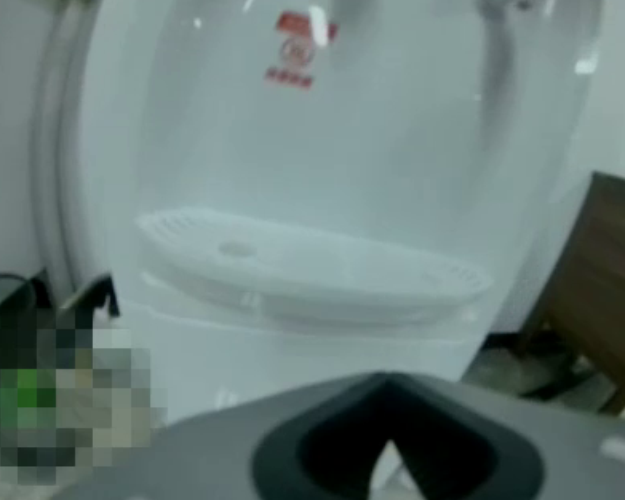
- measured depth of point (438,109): 13.0 cm
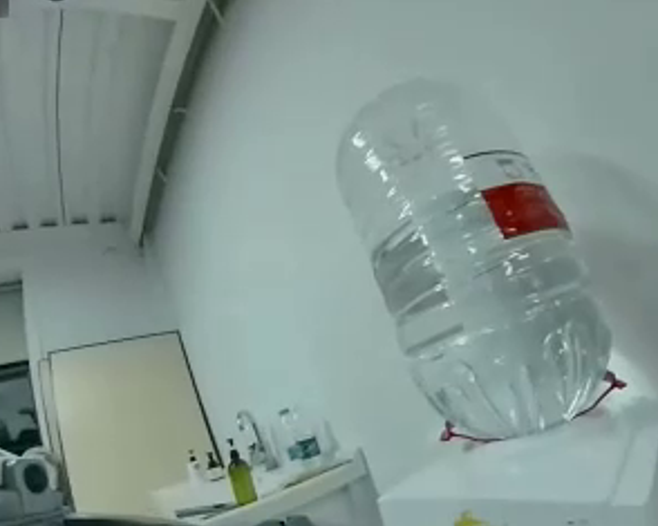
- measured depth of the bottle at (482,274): 32.6 cm
